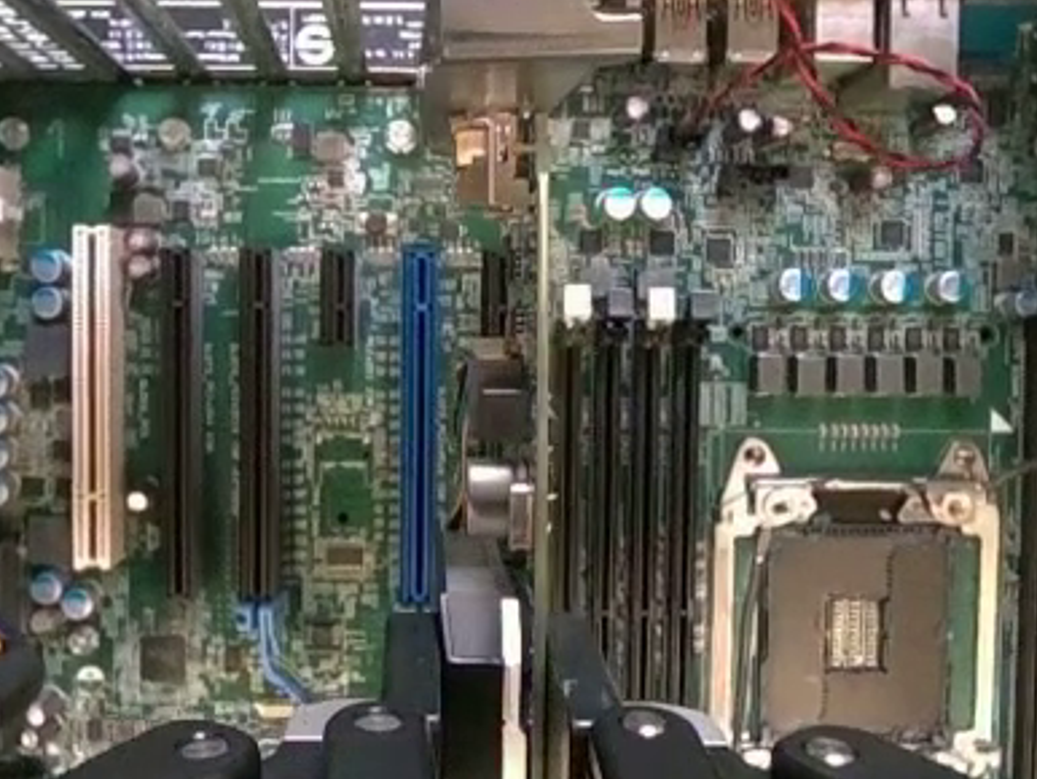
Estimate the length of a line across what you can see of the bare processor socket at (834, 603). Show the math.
Physical size ≈ 7.6 cm
Endpoints: (714, 601), (998, 606)
Apparent size = √((998 - 714)² + (606 - 601)²) = 284 px
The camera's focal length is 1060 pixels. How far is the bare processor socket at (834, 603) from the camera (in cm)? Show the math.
Distance from the camera = focal length · physical size / apparent size = 1060 · 7.6 / 284 = 28.4 cm
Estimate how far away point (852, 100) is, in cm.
26.5
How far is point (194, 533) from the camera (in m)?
0.272
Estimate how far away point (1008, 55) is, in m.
0.270
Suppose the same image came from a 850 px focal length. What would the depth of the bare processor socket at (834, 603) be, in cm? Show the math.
Distance from the camera = focal length · physical size / apparent size = 850 · 7.6 / 284 = 22.7 cm
